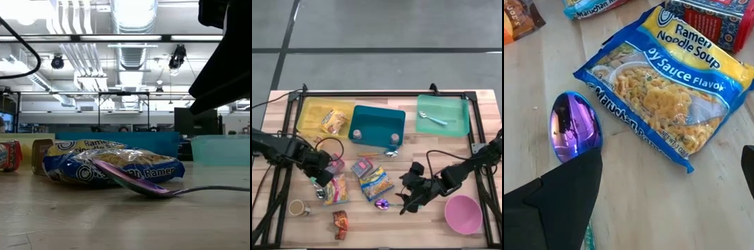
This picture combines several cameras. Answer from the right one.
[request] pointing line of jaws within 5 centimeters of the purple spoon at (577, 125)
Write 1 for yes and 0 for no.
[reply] 0
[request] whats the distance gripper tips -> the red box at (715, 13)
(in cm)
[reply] ~16 centimeters.
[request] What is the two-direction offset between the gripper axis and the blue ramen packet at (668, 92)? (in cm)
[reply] Left by 0 centimeters / up by 1 centimeter.
